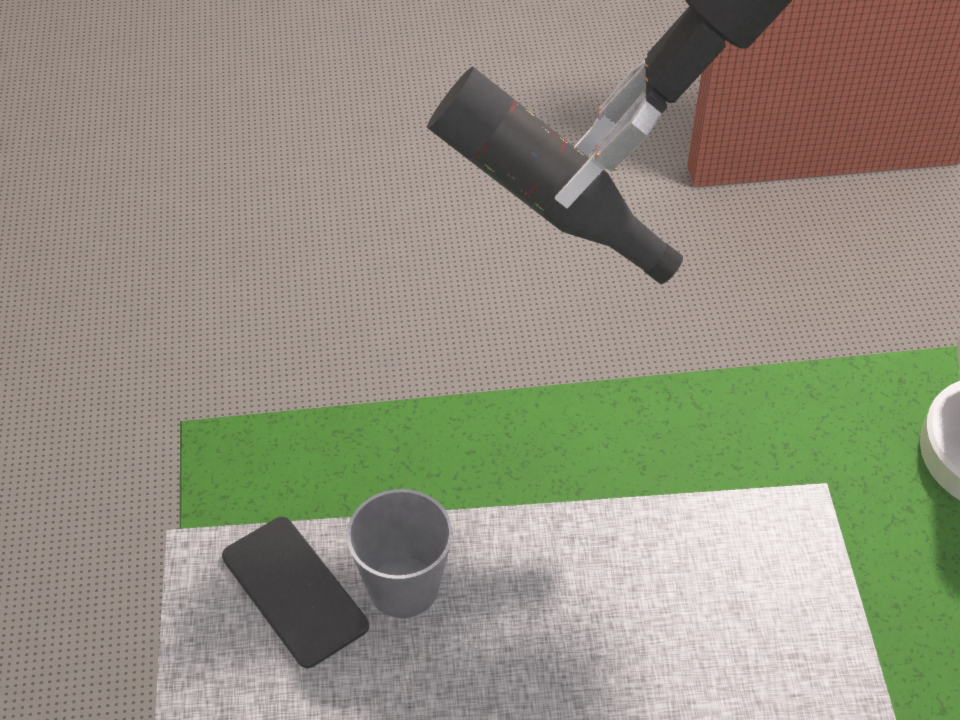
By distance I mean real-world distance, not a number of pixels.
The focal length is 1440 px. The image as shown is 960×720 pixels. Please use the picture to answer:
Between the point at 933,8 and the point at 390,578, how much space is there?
5.331ft

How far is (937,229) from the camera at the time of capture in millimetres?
2531

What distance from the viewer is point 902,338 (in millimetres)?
2369

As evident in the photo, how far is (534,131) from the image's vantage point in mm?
1124

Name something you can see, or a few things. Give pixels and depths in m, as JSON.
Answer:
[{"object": "cup", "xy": [400, 548], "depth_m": 1.256}, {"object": "bottle", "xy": [544, 171], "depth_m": 1.126}]

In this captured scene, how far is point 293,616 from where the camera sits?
1.221 meters

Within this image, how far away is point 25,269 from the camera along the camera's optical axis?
8.075 ft

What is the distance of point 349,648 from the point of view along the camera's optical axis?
1.211 metres

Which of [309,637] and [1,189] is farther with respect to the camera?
[1,189]

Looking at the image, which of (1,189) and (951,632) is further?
(1,189)

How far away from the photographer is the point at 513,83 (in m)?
2.781

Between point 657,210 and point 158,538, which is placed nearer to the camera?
point 158,538

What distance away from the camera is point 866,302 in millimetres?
2420

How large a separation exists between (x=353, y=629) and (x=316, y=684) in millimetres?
55

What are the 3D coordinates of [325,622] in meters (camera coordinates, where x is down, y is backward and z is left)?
(0.222, -1.218, 0.131)

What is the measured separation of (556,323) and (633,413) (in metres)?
1.020

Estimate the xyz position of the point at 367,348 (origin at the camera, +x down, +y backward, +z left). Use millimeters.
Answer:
(-19, -2351, 183)

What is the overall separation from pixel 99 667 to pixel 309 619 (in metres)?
0.875
